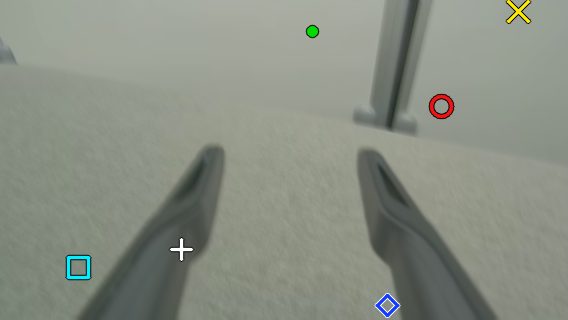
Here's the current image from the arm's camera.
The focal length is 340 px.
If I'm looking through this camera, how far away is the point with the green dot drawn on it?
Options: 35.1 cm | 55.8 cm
55.8 cm
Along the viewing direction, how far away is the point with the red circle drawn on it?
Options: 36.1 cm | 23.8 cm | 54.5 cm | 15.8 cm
54.5 cm
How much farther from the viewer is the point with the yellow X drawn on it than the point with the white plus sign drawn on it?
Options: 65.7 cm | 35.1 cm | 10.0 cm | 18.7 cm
35.1 cm
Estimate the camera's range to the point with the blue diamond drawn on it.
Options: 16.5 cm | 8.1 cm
16.5 cm
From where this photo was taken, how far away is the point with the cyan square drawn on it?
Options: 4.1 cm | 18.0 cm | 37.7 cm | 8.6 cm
18.0 cm
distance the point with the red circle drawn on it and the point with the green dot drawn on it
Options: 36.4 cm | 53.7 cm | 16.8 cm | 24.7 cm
24.7 cm
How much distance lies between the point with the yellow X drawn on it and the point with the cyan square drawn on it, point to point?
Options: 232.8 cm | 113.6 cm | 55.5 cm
55.5 cm
